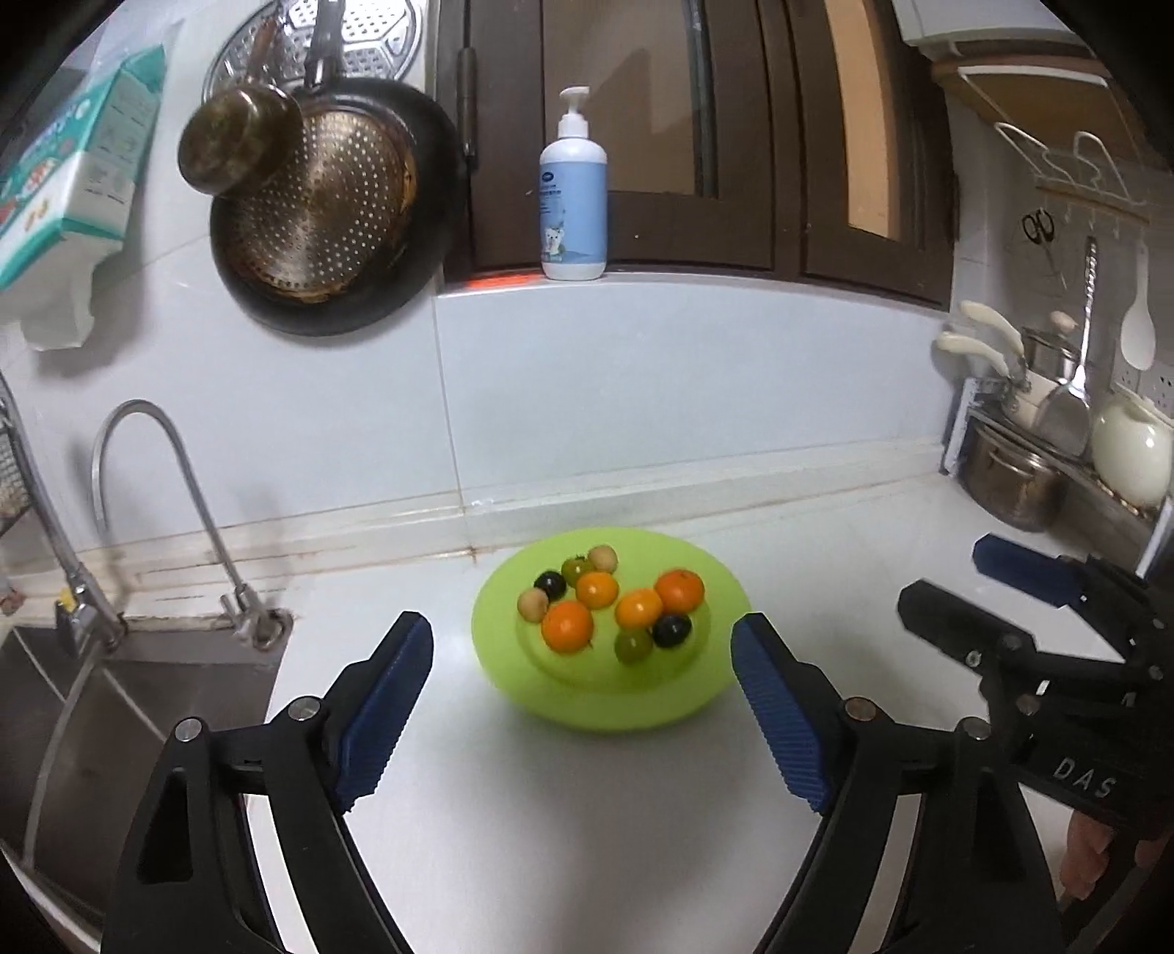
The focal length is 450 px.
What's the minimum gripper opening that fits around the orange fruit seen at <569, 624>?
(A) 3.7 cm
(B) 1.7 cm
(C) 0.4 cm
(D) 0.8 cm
A
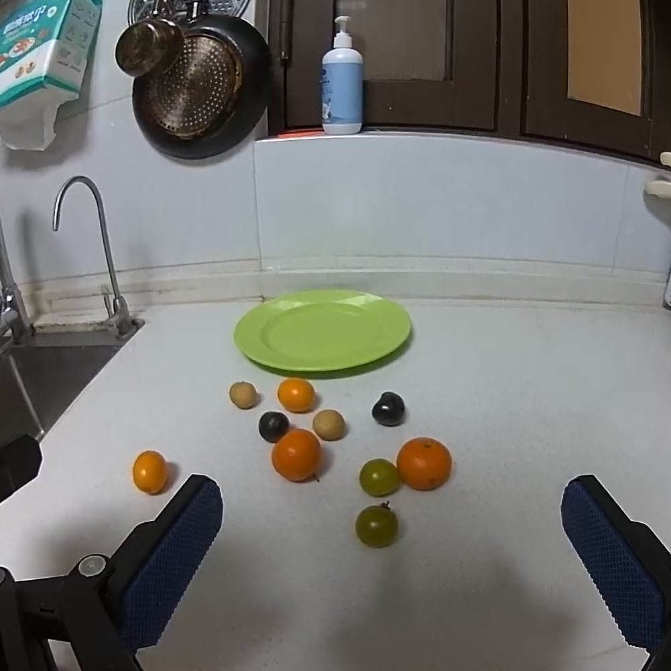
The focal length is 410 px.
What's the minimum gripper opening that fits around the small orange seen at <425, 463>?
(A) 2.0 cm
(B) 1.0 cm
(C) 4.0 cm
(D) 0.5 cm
C
